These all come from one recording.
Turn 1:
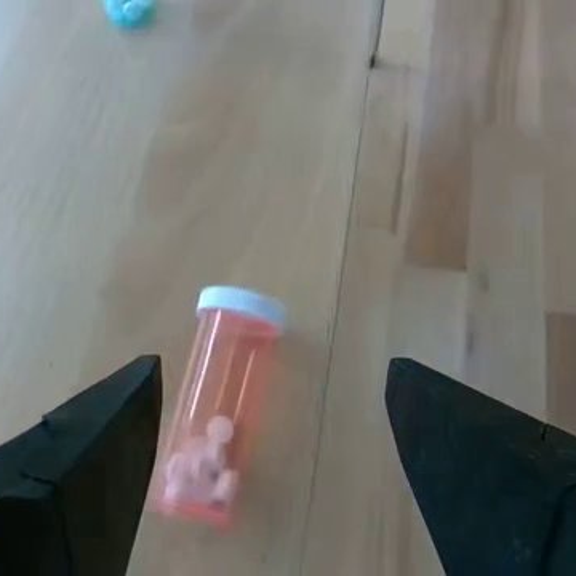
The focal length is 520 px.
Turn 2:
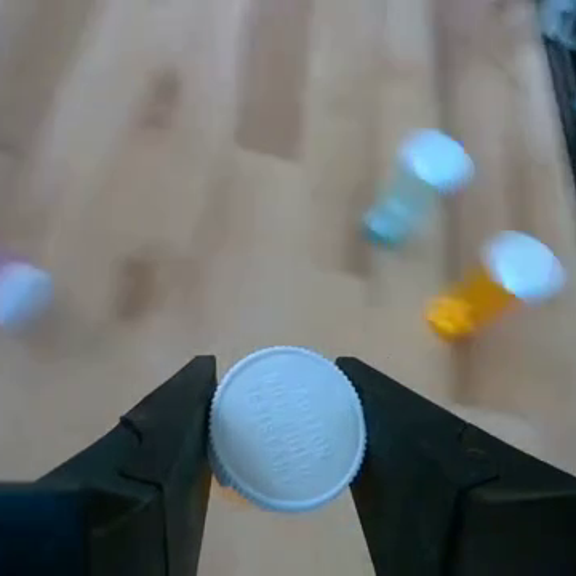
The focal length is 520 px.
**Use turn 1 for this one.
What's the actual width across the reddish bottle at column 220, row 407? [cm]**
2.5

